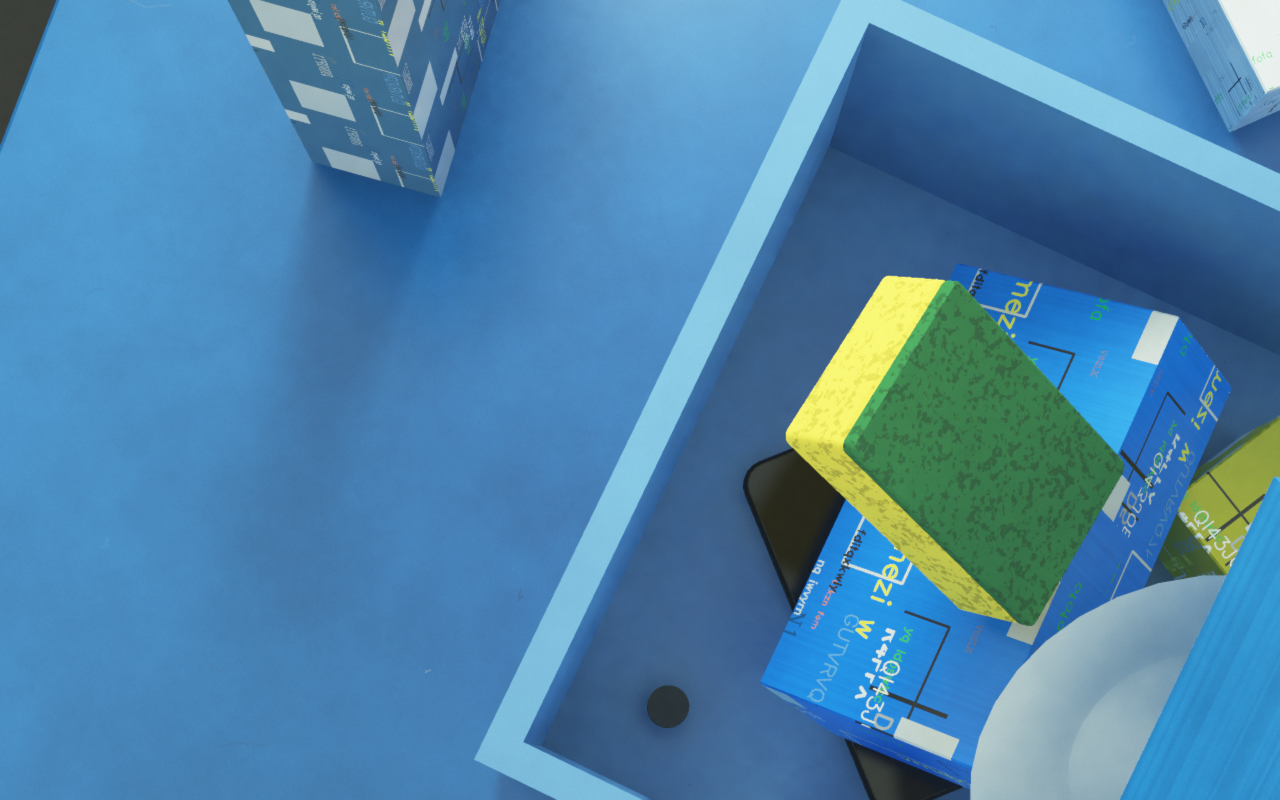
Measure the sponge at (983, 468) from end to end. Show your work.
True size ≈ 11.3 cm
Opposite edges: (847, 337), (1073, 556)
Size in pixels = √((1073 − 847)² + (556 − 337)²) = 315 px
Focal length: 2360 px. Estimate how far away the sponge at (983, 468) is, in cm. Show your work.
Depth = focal length × true size / size in pixels = 2360 × 11.3 / 315 = 84.7 cm
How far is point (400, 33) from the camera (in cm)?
79.0
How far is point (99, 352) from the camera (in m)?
0.977
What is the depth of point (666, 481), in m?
0.949
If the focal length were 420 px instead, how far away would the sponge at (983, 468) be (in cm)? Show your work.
Depth = focal length × true size / size in pixels = 420 × 11.3 / 315 = 15.1 cm
